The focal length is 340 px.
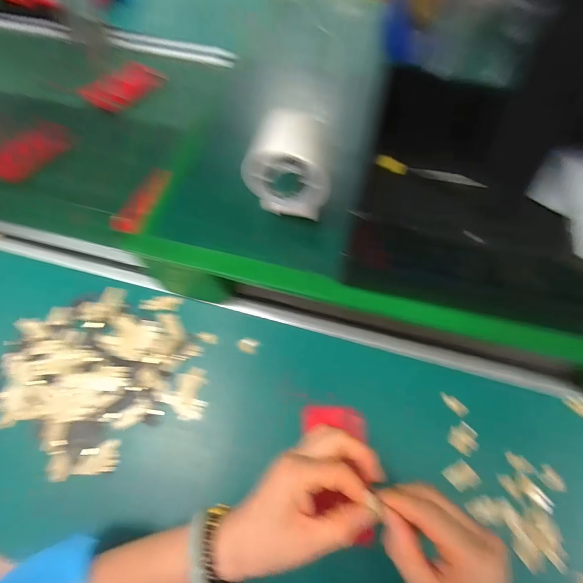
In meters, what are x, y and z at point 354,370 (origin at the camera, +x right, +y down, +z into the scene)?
(0.109, 0.137, 0.595)

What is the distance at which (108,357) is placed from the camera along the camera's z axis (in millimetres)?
403

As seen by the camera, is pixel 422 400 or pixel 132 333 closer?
pixel 132 333

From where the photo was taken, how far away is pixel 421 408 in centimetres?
53.9

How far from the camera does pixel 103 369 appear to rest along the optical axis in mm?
397

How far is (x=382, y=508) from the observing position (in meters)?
0.246

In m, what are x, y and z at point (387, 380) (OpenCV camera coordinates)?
(0.161, 0.149, 0.573)

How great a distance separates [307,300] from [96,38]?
0.688 metres

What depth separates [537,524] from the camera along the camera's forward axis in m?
0.335

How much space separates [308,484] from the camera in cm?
25.0

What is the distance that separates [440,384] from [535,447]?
136 millimetres

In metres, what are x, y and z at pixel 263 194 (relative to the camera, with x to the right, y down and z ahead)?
(-0.026, -0.088, 0.311)

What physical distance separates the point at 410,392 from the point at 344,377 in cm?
11.0

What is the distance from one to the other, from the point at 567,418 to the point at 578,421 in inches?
0.42

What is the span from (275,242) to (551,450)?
16.69 inches

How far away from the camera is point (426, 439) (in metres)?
0.525

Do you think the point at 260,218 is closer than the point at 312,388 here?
Yes

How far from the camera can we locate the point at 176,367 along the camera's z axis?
40.2cm

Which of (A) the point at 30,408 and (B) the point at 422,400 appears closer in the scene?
(A) the point at 30,408

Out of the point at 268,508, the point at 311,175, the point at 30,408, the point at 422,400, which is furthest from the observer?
the point at 422,400

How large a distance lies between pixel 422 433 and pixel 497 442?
0.339 feet

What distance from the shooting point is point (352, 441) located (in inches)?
10.86

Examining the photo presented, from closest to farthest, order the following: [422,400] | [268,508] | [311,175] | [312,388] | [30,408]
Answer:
[268,508]
[311,175]
[30,408]
[422,400]
[312,388]
